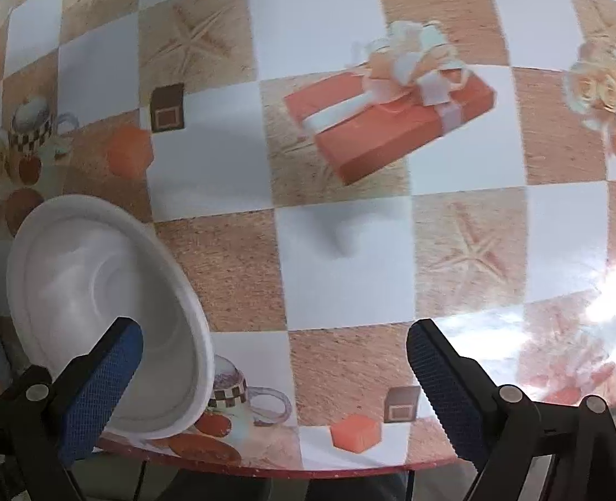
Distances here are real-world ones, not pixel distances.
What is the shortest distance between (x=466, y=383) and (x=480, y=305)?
0.091 metres

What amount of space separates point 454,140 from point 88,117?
0.194 meters

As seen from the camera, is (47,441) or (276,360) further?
(276,360)

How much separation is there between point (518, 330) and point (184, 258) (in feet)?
0.598

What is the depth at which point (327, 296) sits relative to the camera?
0.161 m

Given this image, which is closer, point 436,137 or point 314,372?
point 436,137

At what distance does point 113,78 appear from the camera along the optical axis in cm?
14.7

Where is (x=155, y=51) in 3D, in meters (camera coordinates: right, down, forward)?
(-0.078, -0.103, 0.142)

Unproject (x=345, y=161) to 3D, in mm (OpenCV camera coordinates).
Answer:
(17, -39, 148)

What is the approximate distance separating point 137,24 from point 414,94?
0.152 metres

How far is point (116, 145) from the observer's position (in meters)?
0.155

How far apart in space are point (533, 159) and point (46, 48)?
29.7cm

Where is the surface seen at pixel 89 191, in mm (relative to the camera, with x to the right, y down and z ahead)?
(-123, -31, 162)

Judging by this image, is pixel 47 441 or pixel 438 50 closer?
pixel 47 441

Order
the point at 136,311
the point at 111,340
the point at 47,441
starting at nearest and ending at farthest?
1. the point at 47,441
2. the point at 111,340
3. the point at 136,311

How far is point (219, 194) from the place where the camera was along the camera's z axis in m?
0.156

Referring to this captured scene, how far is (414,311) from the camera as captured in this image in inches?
6.26

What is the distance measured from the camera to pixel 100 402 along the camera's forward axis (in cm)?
7.3

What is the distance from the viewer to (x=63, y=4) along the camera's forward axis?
0.448ft

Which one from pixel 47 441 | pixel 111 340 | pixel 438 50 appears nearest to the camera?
pixel 47 441

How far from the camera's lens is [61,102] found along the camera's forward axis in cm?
15.2

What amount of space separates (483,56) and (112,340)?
193mm

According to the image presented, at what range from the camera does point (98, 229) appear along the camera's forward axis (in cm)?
15.0
